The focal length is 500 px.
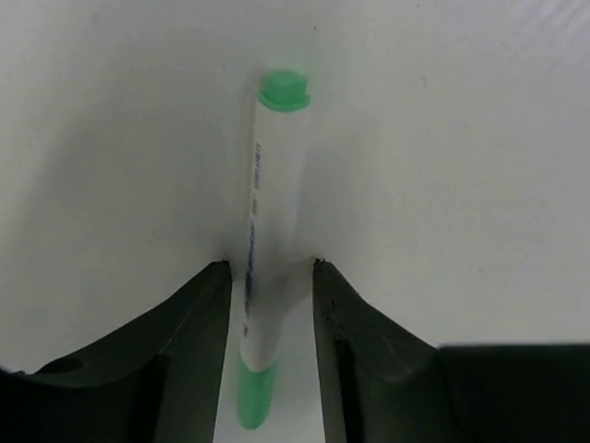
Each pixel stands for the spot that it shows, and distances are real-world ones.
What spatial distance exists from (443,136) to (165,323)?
0.082 m

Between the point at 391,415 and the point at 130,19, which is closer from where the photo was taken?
the point at 391,415

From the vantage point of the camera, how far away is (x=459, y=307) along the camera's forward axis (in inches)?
6.19

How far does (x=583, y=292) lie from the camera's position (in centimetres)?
15.5

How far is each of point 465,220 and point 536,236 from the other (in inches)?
0.89

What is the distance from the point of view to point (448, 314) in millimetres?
158

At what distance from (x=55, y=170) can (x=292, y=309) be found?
79mm

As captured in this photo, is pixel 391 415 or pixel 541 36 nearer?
pixel 391 415

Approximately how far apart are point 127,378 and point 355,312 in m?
0.049

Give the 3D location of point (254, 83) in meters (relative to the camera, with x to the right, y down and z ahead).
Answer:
(-0.010, -0.034, 0.120)

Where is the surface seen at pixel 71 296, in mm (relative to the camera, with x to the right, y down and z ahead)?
(-69, 23, 153)

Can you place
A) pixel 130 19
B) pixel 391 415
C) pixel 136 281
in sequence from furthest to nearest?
1. pixel 136 281
2. pixel 130 19
3. pixel 391 415

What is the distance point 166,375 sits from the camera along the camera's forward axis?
3.30 inches

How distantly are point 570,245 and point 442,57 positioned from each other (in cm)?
7.1

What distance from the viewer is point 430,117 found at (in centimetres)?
12.5

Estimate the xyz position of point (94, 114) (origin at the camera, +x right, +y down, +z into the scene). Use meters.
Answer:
(-0.050, -0.027, 0.124)

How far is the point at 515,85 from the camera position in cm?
12.1

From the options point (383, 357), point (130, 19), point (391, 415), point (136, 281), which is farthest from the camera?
point (136, 281)

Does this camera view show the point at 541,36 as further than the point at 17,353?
No

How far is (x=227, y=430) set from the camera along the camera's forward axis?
0.186 metres

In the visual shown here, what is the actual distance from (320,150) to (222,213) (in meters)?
0.033

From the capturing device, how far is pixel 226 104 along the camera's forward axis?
123 millimetres

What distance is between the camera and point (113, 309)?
0.512 ft
